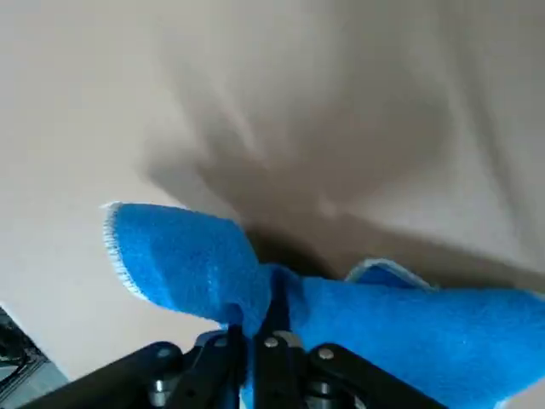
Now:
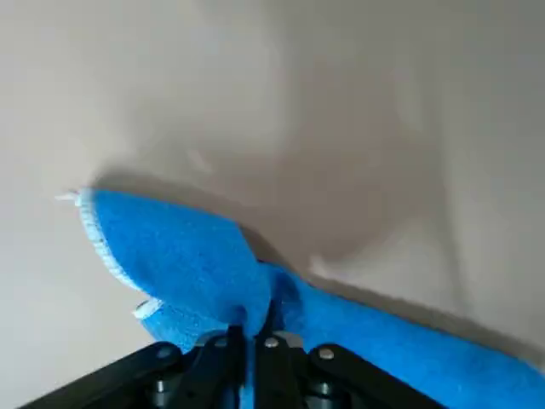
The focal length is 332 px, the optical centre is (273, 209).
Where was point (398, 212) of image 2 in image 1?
out of view
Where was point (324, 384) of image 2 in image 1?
on the gripper
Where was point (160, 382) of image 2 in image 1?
on the gripper
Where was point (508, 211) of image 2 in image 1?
out of view
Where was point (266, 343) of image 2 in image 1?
on the gripper
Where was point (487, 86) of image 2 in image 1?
out of view
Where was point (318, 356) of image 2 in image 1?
on the gripper
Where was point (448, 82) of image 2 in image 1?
out of view
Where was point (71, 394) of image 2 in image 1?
on the gripper
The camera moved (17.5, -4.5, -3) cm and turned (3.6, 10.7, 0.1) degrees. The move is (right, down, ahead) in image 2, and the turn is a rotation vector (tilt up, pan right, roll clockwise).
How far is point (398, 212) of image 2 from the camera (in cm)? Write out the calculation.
In image 1: out of view, so can't triangulate
Depth by eye ≈ 13.6 cm
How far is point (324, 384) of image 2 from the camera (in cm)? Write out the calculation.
In image 1: it moves with the camera, so can't triangulate
Depth by eye ≈ 9.8 cm
